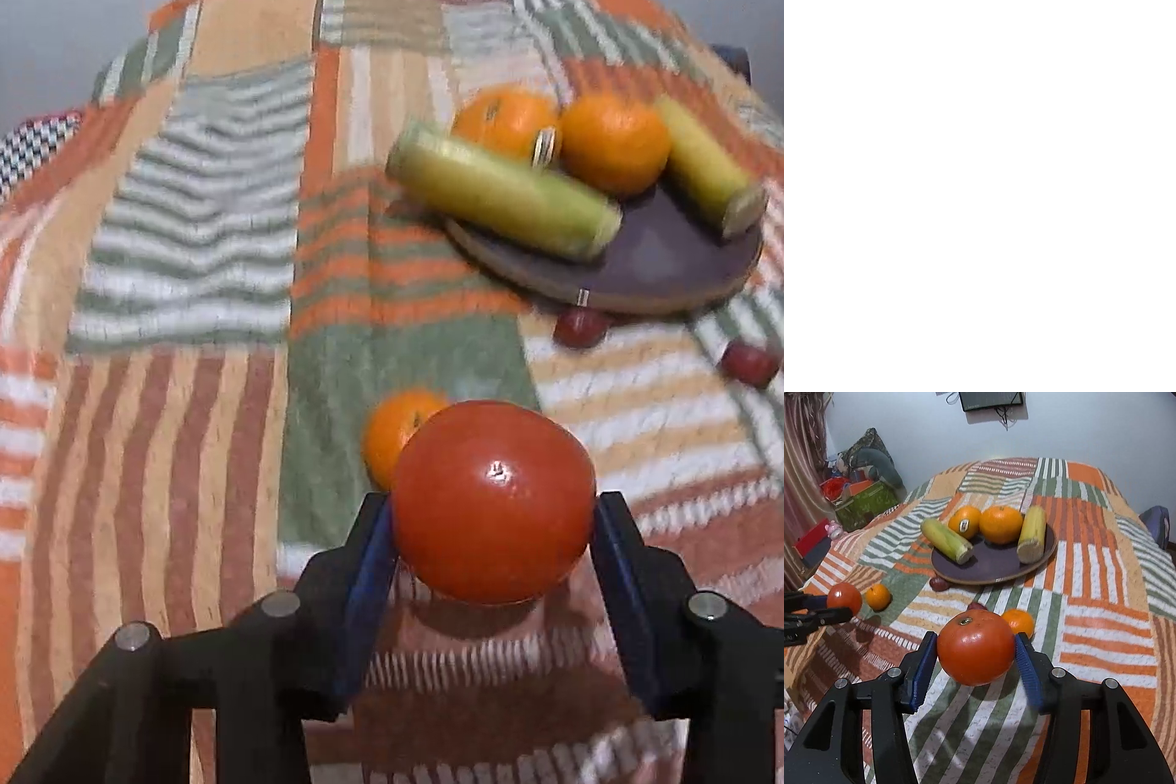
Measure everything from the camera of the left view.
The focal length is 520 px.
Of the striped cloth seen at (157, 354) and the tomato seen at (493, 502), nearest the camera position is the tomato.
The picture puts pixel (145, 546) at a depth of 17.0 centimetres.
From the lens, pixel (349, 344) is about 22.3 centimetres away.
The depth of pixel (263, 456) is 19.2 centimetres.
Pixel (327, 603) appears at a camera distance of 8.3 centimetres.
Pixel (157, 69) is at a depth of 37.5 centimetres.
